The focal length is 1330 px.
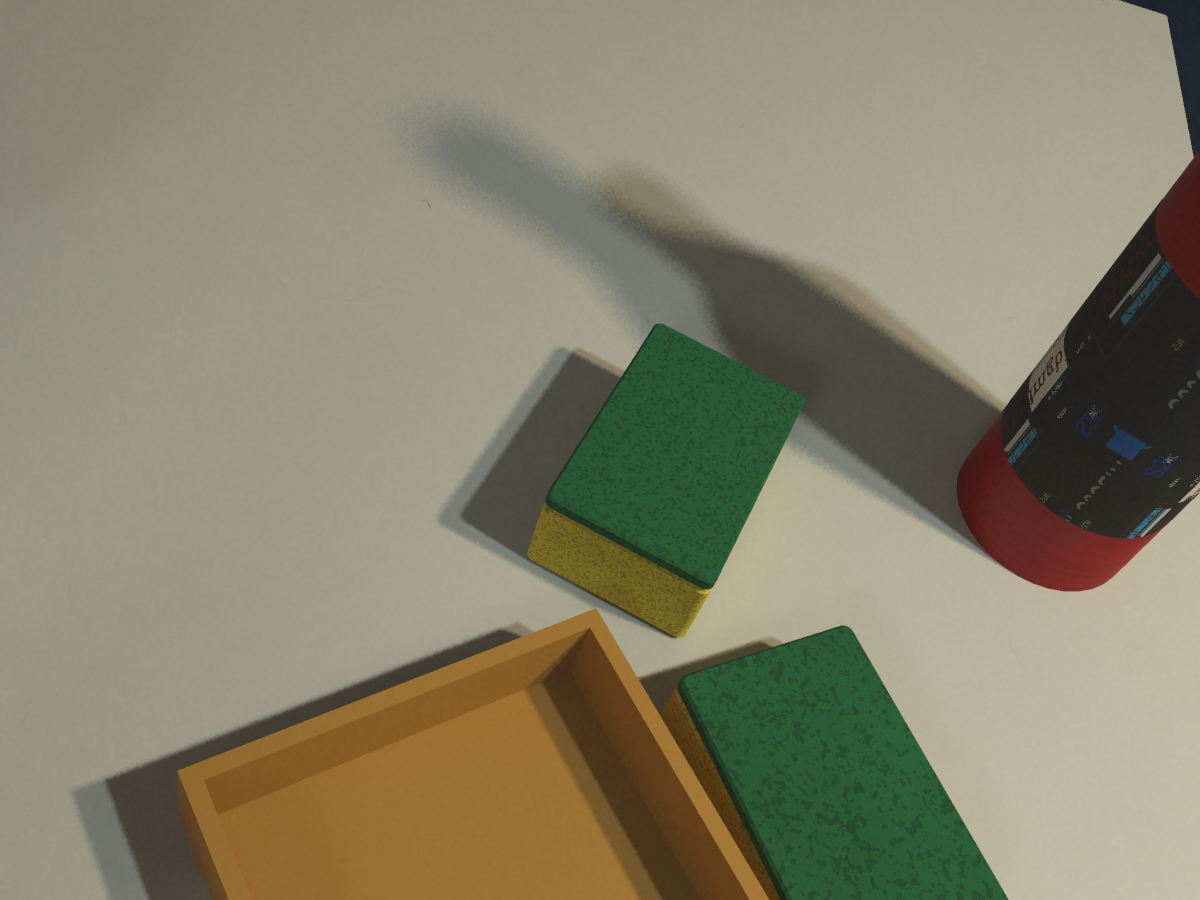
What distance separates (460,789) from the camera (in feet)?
1.388

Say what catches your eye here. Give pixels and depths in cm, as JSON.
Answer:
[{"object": "sponge", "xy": [665, 479], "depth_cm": 46.9}]

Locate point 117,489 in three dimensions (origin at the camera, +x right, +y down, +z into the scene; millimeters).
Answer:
(-168, 14, 462)

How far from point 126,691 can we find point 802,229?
37.0 centimetres

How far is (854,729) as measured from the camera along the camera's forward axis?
1.437 feet

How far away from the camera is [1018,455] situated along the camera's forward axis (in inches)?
20.01

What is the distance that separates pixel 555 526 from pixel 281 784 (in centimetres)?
12.4

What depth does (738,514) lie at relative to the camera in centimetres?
46.7

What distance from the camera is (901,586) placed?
51.7 cm

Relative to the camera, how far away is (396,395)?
0.515 meters

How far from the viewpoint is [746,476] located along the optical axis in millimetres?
478

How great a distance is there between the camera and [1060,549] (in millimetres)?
514

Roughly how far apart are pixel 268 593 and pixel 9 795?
10.1 cm

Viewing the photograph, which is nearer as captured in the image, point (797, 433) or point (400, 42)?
point (797, 433)

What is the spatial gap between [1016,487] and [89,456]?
343 mm

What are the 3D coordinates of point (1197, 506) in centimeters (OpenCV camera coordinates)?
(26.1, 2.5, 58.1)

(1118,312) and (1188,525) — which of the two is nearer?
(1118,312)

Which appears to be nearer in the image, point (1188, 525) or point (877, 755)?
point (877, 755)
